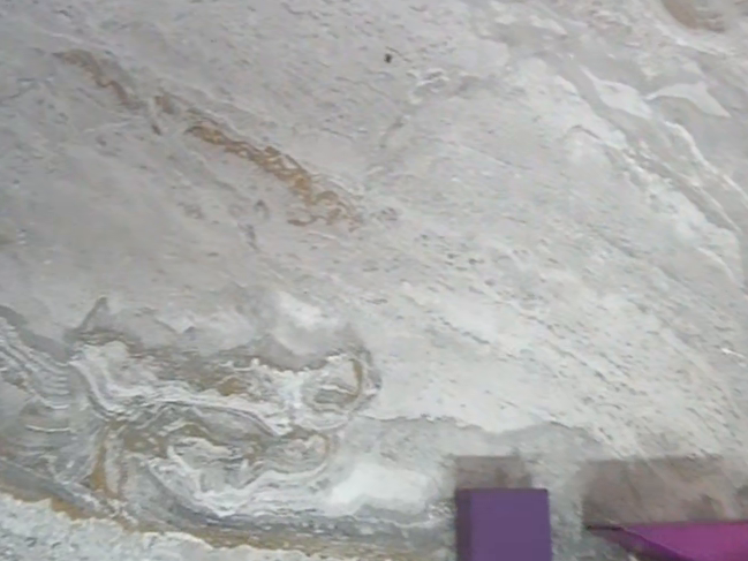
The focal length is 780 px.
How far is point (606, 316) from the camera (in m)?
0.29
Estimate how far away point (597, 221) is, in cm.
30.2
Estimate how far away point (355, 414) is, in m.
0.27
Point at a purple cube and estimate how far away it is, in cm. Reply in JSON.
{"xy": [504, 528], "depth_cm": 25.5}
